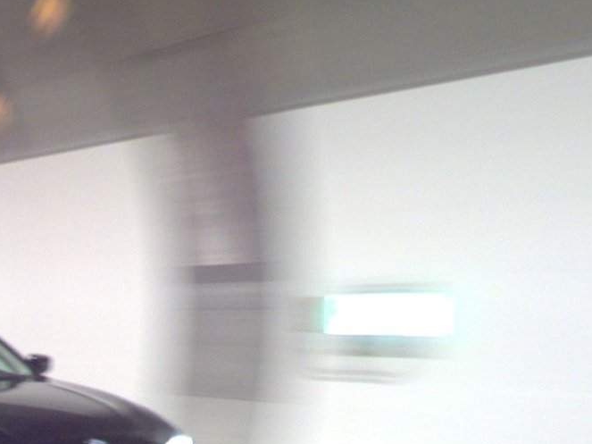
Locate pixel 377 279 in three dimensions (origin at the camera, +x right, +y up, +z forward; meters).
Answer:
(0.65, -0.45, 7.25)

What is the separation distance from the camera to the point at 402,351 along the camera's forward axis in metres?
7.08

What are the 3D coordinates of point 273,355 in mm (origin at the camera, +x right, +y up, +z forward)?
(-197, -1132, 7753)

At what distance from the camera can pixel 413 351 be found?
695 cm

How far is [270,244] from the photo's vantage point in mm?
7896

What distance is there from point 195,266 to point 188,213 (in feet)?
1.60

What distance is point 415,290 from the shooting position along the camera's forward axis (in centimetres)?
702

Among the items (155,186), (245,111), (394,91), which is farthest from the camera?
(155,186)

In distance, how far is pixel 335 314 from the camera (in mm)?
7423

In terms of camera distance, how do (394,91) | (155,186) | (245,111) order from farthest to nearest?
1. (155,186)
2. (245,111)
3. (394,91)

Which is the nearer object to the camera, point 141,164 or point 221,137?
point 221,137

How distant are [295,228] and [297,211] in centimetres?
15

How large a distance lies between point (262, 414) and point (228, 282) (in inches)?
49.3

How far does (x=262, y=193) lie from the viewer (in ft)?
25.9

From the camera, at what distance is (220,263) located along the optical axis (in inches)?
325

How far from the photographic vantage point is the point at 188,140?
8.27m

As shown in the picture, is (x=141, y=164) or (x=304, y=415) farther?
(x=141, y=164)

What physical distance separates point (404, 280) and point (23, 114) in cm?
476

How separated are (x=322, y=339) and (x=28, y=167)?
413 cm

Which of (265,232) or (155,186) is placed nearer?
(265,232)

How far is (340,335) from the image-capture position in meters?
7.40

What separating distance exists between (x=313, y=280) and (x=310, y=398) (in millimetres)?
974

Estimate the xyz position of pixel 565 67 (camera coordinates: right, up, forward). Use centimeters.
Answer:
(180, 100, 622)
